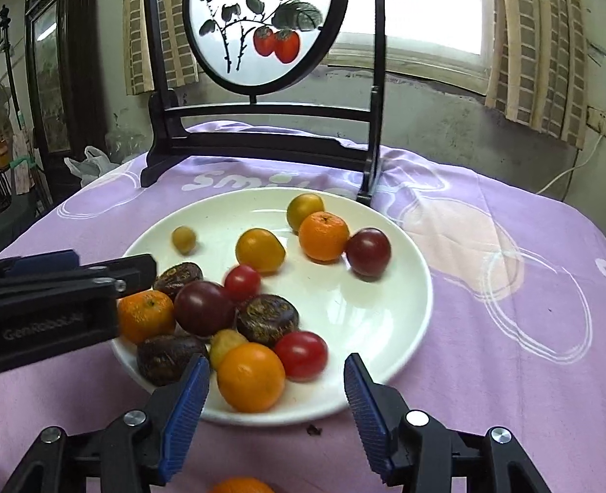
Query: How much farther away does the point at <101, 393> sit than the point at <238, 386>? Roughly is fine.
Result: 23 mm
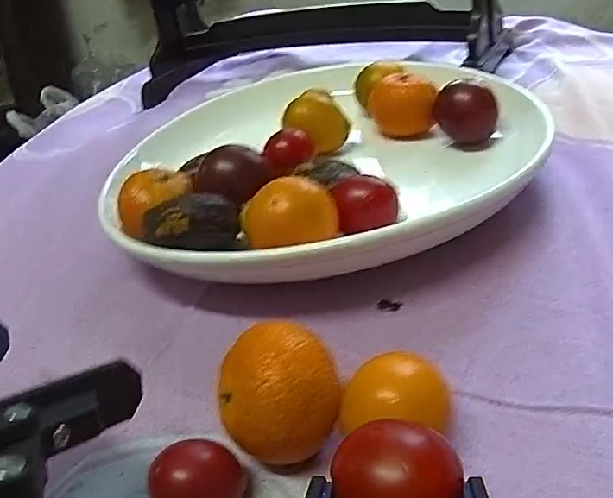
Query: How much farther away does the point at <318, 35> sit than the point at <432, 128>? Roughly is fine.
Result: 172 mm
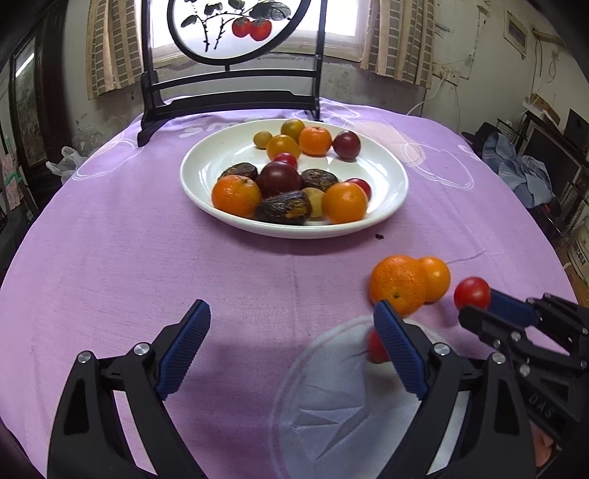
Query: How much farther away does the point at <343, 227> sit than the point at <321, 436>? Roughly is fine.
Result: 61 mm
